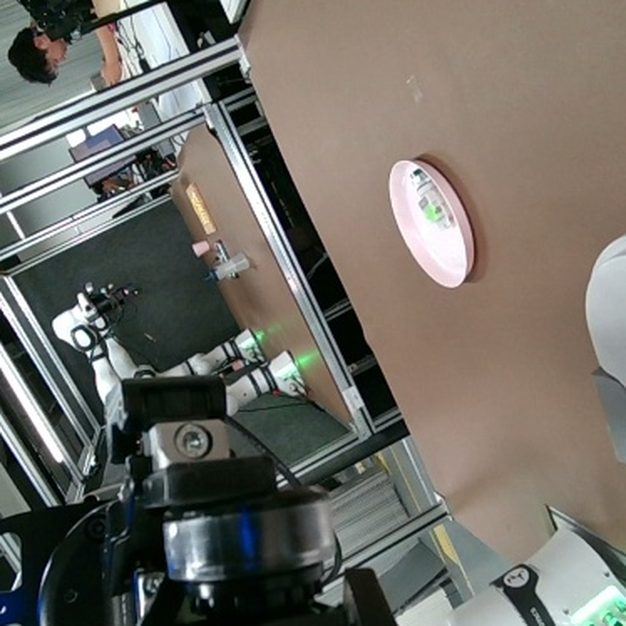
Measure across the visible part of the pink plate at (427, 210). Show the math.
Actual size: about 17.9 cm
Edge pixels: (406, 160), (460, 285)
Apparent size = sqrt((460 - 406)^2 + (285 - 160)^2) = 136 px
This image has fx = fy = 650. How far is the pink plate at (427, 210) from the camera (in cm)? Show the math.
Distance from the camera = focal length * actual size / apparent size = 650 * 17.9 / 136 = 85.6 cm
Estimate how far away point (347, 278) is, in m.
1.42
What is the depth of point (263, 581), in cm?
13.3
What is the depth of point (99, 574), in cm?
26.7
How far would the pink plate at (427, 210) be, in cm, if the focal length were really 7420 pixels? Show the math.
Distance from the camera = focal length * actual size / apparent size = 7420 * 17.9 / 136 = 976.6 cm
